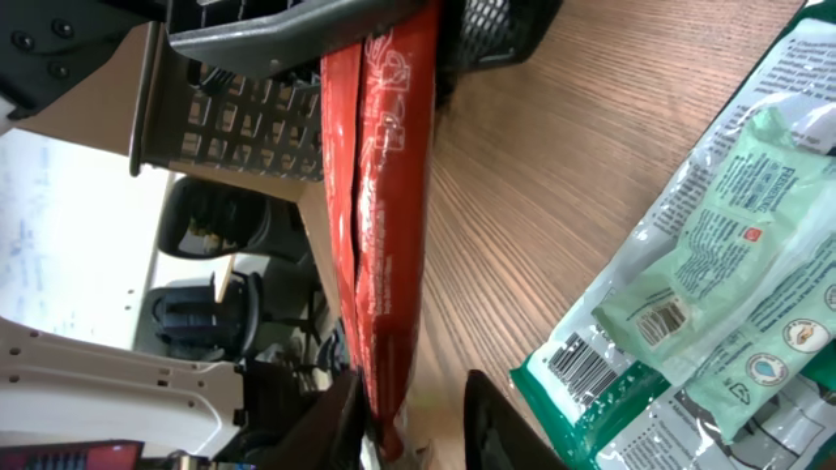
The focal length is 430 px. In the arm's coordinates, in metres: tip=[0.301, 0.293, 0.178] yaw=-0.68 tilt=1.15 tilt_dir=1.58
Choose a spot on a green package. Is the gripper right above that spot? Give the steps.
Green package: pixel (759, 223)
Going straight down, the gripper lands at: (717, 391)
Offset right in the picture ≈ 0.032 m
Offset up in the picture ≈ 0.065 m
Picture right, in the arm's axes = (cos(yaw), sin(yaw)) = (cos(-0.68), sin(-0.68)) = (0.778, -0.629)
Picture up, in the arm's axes = (-sin(yaw), cos(yaw)) = (0.629, 0.778)
Move = offset right × picture right + offset up × picture up = 0.032 × (0.778, -0.629) + 0.065 × (0.629, 0.778) = (0.066, 0.030) m
Goal = tip + move = (0.301, 0.293) + (0.066, 0.030) = (0.367, 0.323) m
Length of the move = √(0.066² + 0.030²) = 0.072 m
Lined up (within 0.02 m)? 0.072 ≥ 0.02, so no
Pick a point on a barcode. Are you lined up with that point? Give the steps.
Barcode: pixel (581, 370)
Going straight down, the gripper lands at: (717, 391)
Offset right in the picture ≈ -0.078 m
Offset up in the picture ≈ 0.013 m
Picture right, in the arm's axes = (cos(yaw), sin(yaw)) = (cos(-0.68), sin(-0.68)) = (0.778, -0.629)
Picture up, in the arm's axes = (-sin(yaw), cos(yaw)) = (0.629, 0.778)
Move = offset right × picture right + offset up × picture up = -0.078 × (0.778, -0.629) + 0.013 × (0.629, 0.778) = (-0.053, 0.059) m
Goal = tip + move = (0.301, 0.293) + (-0.053, 0.059) = (0.248, 0.352) m
Length of the move = √((-0.053)² + 0.059²) = 0.079 m
Lined up (within 0.02 m)? 0.079 ≥ 0.02, so no
